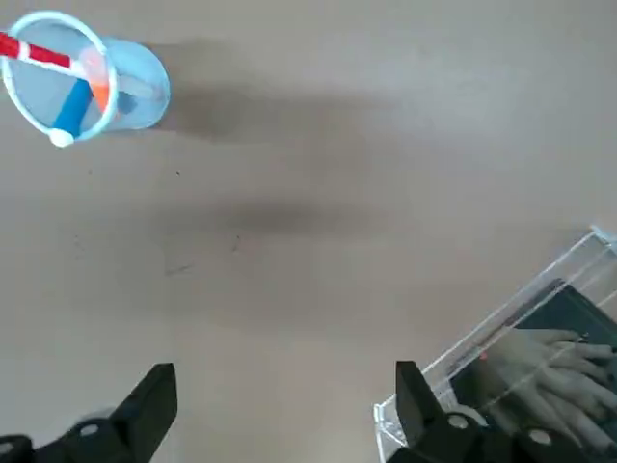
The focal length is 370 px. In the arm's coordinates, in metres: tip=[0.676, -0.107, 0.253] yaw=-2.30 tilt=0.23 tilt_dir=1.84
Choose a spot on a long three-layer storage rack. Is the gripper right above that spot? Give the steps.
Long three-layer storage rack: pixel (502, 329)
Where the gripper would land: (332, 212)
Gap right in the image ≈ 0.186 m
Gap up in the image ≈ -0.125 m
Image right, in the arm's axes = (cos(yaw), sin(yaw)) = (cos(-2.30), sin(-2.30)) = (-0.666, -0.746)
Image up, in the arm's axes = (-sin(yaw), cos(yaw)) = (0.746, -0.666)
Move = gap right × image right + gap up × image up = 0.186 × (-0.666, -0.746) + (-0.125) × (0.746, -0.666) = (-0.217, -0.056) m
New position = tip + move = (0.676, -0.107) + (-0.217, -0.056) = (0.459, -0.163) m
Distance to move = √((-0.217)² + (-0.056)²) = 0.224 m
Lined up (within 0.02 m)? 0.224 ≥ 0.02, so no
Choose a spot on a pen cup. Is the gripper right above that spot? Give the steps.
Pen cup: pixel (87, 88)
Where the gripper would land: (332, 212)
Gap right in the image ≈ -0.203 m
Gap up in the image ≈ 0.122 m
Image right, in the arm's axes = (cos(yaw), sin(yaw)) = (cos(-2.30), sin(-2.30)) = (-0.666, -0.746)
Image up, in the arm's axes = (-sin(yaw), cos(yaw)) = (0.746, -0.666)
Move = gap right × image right + gap up × image up = -0.203 × (-0.666, -0.746) + 0.122 × (0.746, -0.666) = (0.226, 0.070) m
New position = tip + move = (0.676, -0.107) + (0.226, 0.070) = (0.902, -0.037) m
Distance to move = √(0.226² + 0.070²) = 0.237 m
Lined up (within 0.02 m)? 0.237 ≥ 0.02, so no
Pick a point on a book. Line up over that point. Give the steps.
Book: pixel (546, 367)
Where the gripper would land: (332, 212)
Gap right in the image ≈ 0.201 m
Gap up in the image ≈ -0.122 m
Image right, in the arm's axes = (cos(yaw), sin(yaw)) = (cos(-2.30), sin(-2.30)) = (-0.666, -0.746)
Image up, in the arm's axes = (-sin(yaw), cos(yaw)) = (0.746, -0.666)
Move = gap right × image right + gap up × image up = 0.201 × (-0.666, -0.746) + (-0.122) × (0.746, -0.666) = (-0.225, -0.069) m
New position = tip + move = (0.676, -0.107) + (-0.225, -0.069) = (0.451, -0.176) m
Distance to move = √((-0.225)² + (-0.069)²) = 0.235 m
Lined up already (within 0.02 m)? 0.235 ≥ 0.02, so no
